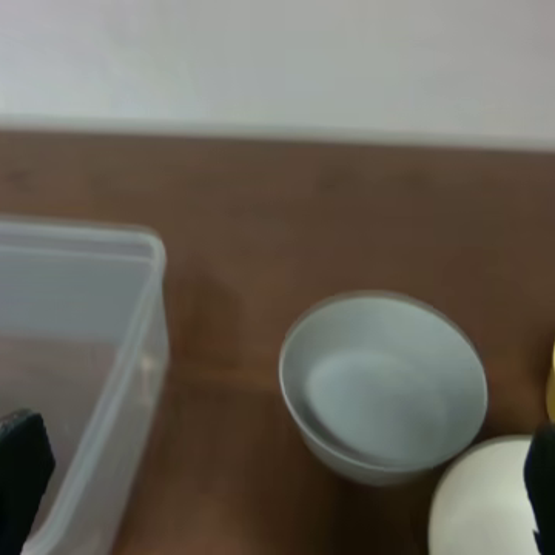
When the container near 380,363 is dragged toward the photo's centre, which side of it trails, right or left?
Right.
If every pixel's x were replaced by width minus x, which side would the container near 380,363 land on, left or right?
Left.
